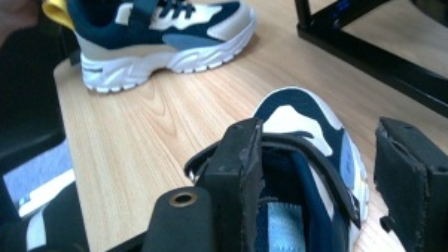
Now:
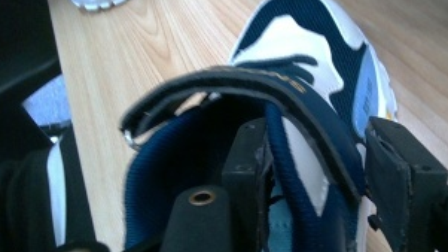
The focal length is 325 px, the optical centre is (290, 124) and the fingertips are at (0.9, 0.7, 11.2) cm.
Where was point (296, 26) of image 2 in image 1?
[295, 112]
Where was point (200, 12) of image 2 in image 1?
[203, 99]
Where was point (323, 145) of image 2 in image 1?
[329, 180]
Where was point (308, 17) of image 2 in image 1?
[303, 106]
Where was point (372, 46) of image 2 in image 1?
[347, 130]
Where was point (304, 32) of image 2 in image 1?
[301, 116]
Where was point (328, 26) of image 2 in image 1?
[318, 113]
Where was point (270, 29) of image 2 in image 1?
[276, 113]
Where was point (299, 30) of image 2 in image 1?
[298, 115]
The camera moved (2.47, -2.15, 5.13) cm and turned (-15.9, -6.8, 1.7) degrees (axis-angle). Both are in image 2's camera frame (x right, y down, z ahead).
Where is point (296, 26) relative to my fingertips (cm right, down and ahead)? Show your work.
Same point in image 1: (295, 112)
Lens distortion: small
Without the rotation = (295, 112) rotated by (15.9, 6.8, -1.7) degrees = (334, 17)
Disparity in x = 334 - 296 = 38 px
Pixels from centre = 334 - 290 = 44 px
Depth = (focal length × move right - pixels from centre × move ahead) / disparity = (325 × 2.47 - 44 × 5.13) / 38 = (802.75 - 225.72) / 38 = 577.03 / 38 = 15.2 cm
Right of the camera = (x - centre x) × depth / focal length = (296 - 290) × 15.2 / 325 = 0.3 cm
Down from the camera = (y - centre y) × depth / focal length = (26 - 124) × 15.2 / 325 = -4.6 cm
From the fingertips = (right, down, depth) - fingertips = (0.3, -4.6, 15.2) - (0.9, 0.7, 11.2) = (-0.6, -5.3, 4.0) cm
Between the fingers? no
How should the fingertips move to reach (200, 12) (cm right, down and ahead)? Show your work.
Same point in image 1: (203, 99)
Lens distortion: small
Without the rotation = (203, 99) rotated by (15.9, 6.8, -1.7) degrees = (237, 8)
Disparity in x = 237 - 200 = 37 px
Pixels from centre = 237 - 290 = -53 px
Depth = (focal length × move right - pixels from centre × move ahead) / disparity = (325 × 2.47 - (-53) × 5.13) / 37 = (802.75 - (-271.89)) / 37 = 1074.64 / 37 = 29.0 cm
Right of the camera = (x - centre x) × depth / focal length = (200 - 290) × 29.0 / 325 = -8.0 cm
Down from the camera = (y - centre y) × depth / focal length = (12 - 124) × 29.0 / 325 = -10.0 cm
From the fingertips = (right, down, depth) - fingertips = (-8.0, -10.0, 29.0) - (0.9, 0.7, 11.2) = (-8.9, -10.7, 17.8) cm
Between the fingers? no
